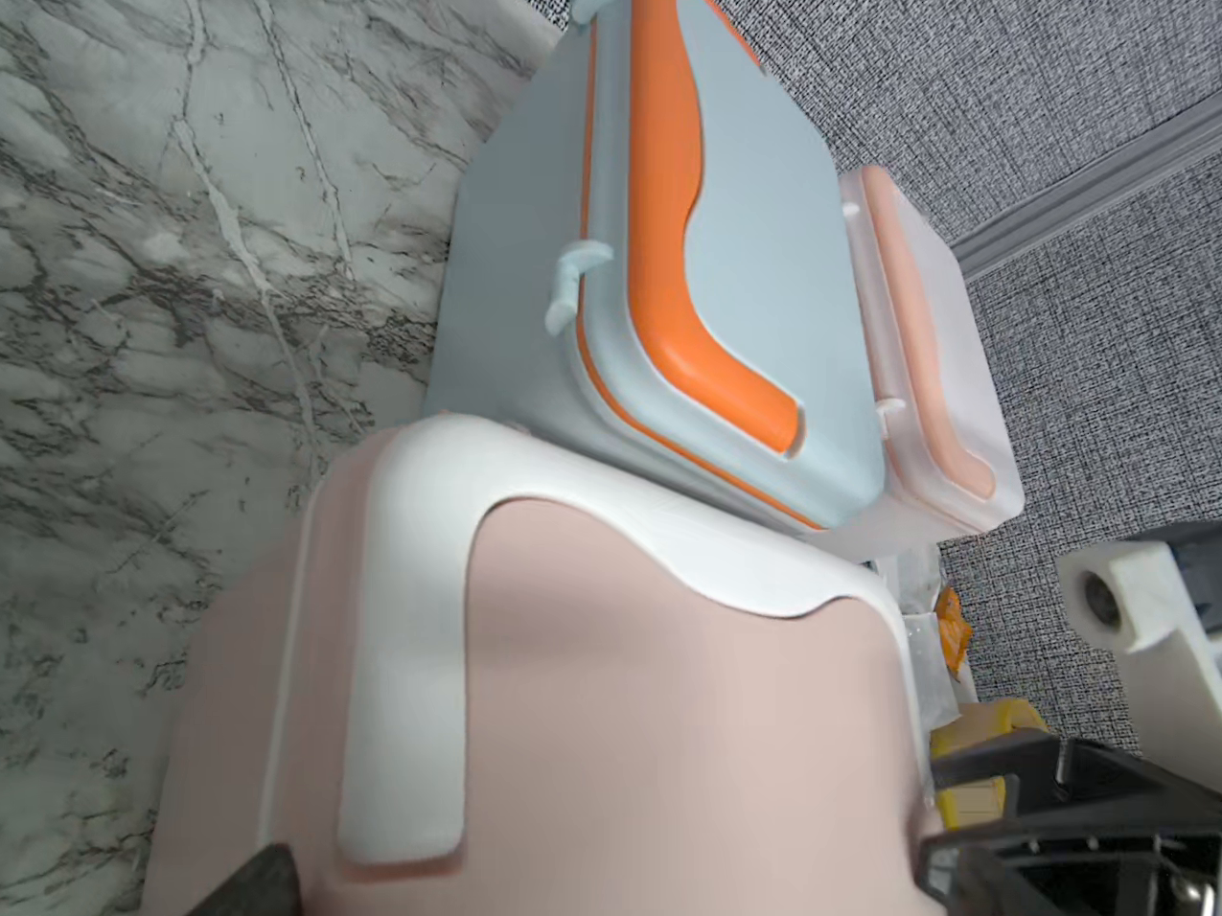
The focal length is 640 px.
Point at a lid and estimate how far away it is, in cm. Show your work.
Pixel: (933, 385)
Edges: (873, 165), (970, 530)
Apparent size = √((970 - 873)² + (530 - 165)²) = 378 px
Actual size ≈ 22.2 cm
Depth = focal length × actual size / apparent size = 640 × 22.2 / 378 = 37.6 cm
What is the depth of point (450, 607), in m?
0.10
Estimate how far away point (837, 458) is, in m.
0.24
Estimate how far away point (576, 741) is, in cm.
11.7
